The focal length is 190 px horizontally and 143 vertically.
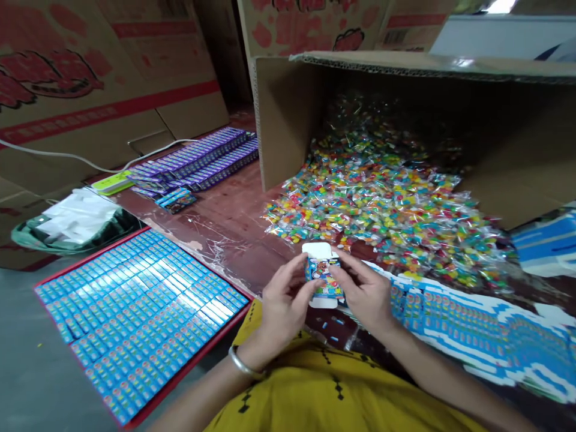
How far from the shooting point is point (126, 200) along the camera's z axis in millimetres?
563

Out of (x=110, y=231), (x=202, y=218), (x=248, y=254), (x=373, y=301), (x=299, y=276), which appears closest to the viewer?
(x=373, y=301)

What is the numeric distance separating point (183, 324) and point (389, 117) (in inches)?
37.21

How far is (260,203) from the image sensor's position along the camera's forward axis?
0.530m

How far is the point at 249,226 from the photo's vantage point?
476 mm

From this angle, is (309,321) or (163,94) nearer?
(309,321)

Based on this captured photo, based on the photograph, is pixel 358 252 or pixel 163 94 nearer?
pixel 358 252

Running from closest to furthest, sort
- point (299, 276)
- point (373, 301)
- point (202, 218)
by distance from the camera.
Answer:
point (373, 301) < point (299, 276) < point (202, 218)

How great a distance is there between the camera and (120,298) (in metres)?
0.544

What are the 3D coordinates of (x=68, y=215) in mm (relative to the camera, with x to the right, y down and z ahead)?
(-1041, -6, 893)

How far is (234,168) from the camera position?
615mm

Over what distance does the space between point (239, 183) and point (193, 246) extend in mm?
283

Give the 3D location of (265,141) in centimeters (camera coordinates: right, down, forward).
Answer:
(-4.4, -19.0, 35.7)

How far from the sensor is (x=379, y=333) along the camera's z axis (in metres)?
0.251

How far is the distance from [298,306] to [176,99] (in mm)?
899

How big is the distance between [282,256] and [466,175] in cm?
51.3

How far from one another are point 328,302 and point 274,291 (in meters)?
0.098

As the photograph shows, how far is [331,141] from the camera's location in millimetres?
559

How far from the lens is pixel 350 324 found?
33.0cm

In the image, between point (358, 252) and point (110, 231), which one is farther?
point (110, 231)

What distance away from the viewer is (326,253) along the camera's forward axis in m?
0.294

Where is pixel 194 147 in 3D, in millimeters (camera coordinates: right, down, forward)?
(-283, -278, 570)

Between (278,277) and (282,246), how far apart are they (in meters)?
0.169
